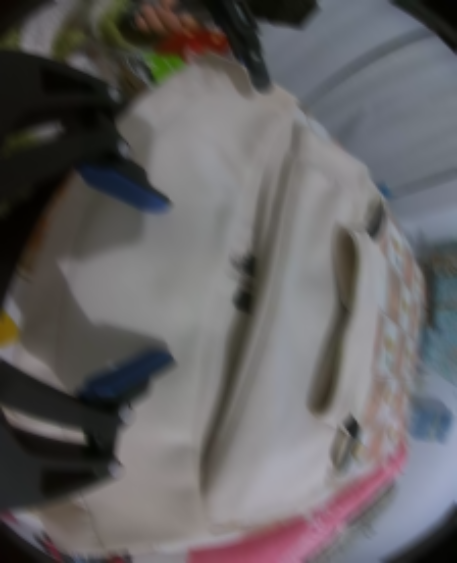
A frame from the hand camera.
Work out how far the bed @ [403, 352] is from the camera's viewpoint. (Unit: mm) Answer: It's 330 mm away.
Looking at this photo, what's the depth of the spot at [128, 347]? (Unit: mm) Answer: Its depth is about 104 mm.
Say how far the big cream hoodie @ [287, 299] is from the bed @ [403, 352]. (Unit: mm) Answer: roughly 423 mm
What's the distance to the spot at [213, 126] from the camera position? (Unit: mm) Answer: Somewhere near 147 mm.
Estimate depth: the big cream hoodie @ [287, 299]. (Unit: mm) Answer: Around 139 mm.
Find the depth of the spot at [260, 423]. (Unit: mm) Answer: It's roughly 121 mm from the lens.
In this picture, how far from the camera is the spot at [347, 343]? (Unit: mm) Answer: About 165 mm from the camera.
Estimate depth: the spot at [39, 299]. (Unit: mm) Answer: Depth: 86 mm.
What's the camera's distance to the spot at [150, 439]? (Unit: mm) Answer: The spot at [150, 439] sits about 101 mm away.
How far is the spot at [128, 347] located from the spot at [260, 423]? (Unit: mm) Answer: Somewhere around 98 mm.
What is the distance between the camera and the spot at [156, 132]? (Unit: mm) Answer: The spot at [156, 132] sits about 125 mm away.
